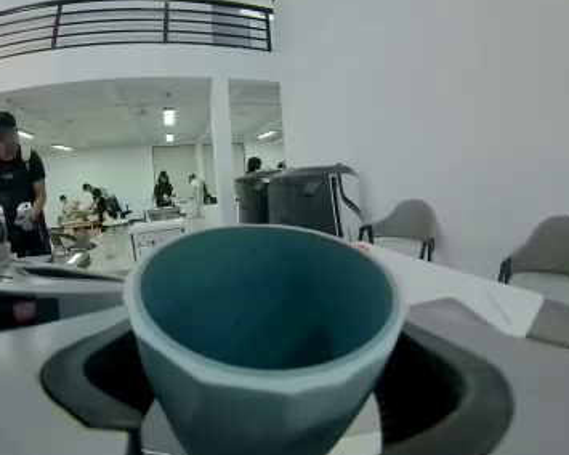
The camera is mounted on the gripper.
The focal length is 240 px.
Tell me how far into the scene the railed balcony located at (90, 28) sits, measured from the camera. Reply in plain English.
It's about 1.82 m away.

